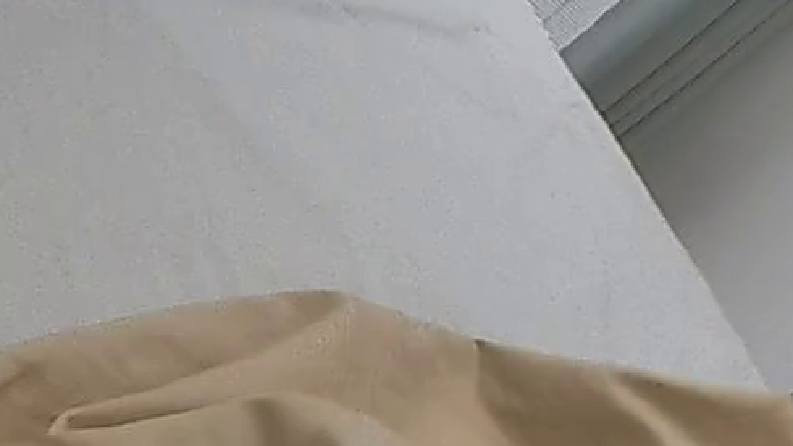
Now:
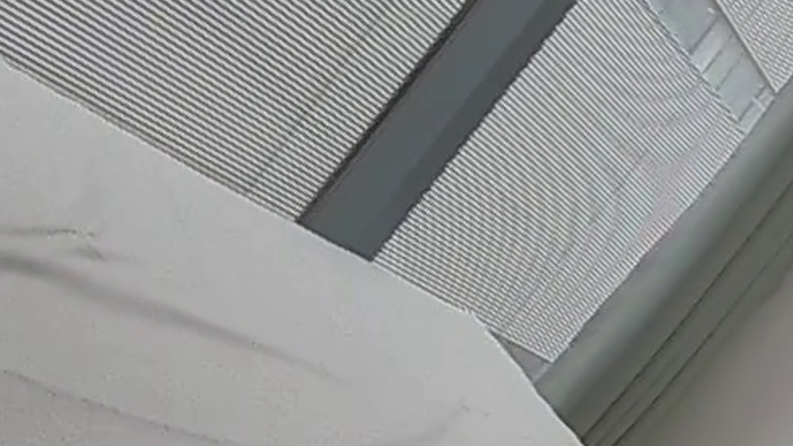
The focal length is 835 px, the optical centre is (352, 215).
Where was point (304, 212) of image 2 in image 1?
out of view
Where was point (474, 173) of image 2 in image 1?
out of view
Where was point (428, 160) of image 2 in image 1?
out of view
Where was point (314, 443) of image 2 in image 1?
out of view
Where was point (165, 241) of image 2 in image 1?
out of view
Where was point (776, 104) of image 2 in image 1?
out of view
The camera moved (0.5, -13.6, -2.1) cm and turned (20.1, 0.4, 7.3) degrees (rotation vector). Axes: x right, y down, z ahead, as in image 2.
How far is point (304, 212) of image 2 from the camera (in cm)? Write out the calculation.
Match in image 1: out of view, so can't triangulate
Depth ~ 156.8 cm
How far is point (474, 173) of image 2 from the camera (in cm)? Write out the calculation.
Match in image 1: out of view, so can't triangulate
Depth ~ 159.0 cm
